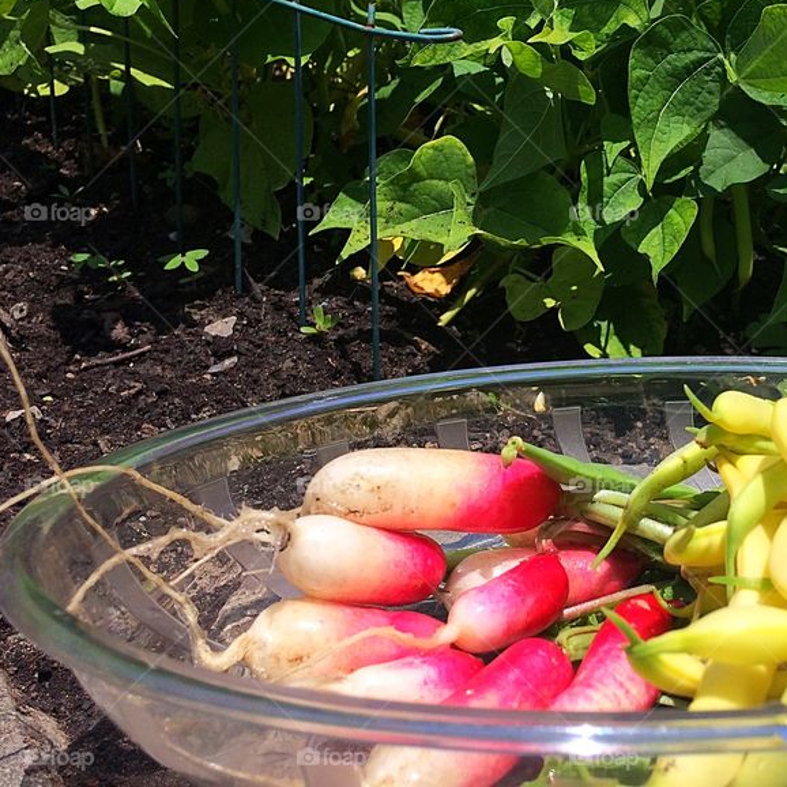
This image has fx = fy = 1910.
[request] Report the depth value at the blue metal plant support.
[reply] 43.8 inches
